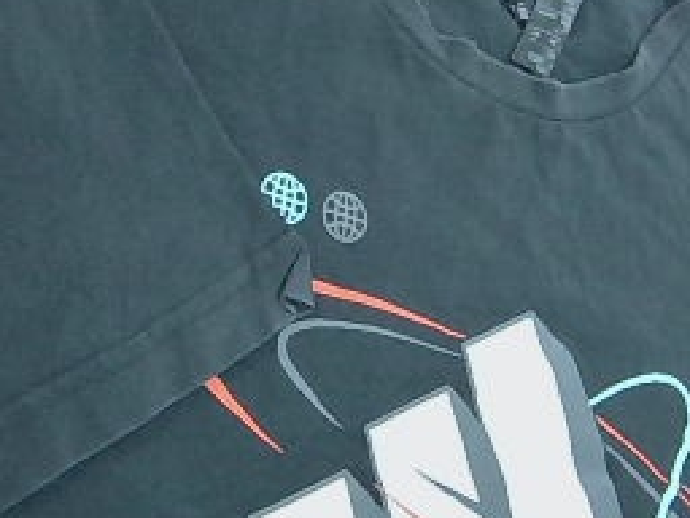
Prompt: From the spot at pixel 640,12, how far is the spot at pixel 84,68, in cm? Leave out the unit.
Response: 25.6

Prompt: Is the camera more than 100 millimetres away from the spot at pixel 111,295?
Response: Yes.

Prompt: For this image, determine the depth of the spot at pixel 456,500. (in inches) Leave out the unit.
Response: 16.3

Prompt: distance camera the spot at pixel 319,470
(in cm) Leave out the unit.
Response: 38.9

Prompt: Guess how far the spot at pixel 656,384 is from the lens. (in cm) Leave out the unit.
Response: 47.7

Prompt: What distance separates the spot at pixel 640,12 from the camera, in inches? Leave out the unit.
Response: 20.7

